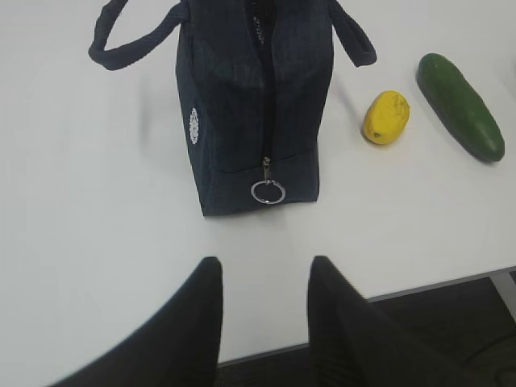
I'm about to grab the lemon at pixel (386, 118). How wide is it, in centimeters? 4.8cm
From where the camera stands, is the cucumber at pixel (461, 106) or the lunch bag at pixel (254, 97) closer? the lunch bag
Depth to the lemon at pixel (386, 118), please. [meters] 0.483m
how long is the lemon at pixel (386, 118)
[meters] 0.072m
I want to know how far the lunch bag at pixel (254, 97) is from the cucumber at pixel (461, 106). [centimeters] 32.5cm
